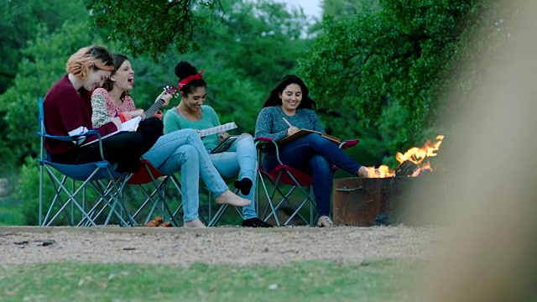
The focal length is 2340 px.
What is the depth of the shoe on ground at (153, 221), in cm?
1629.7
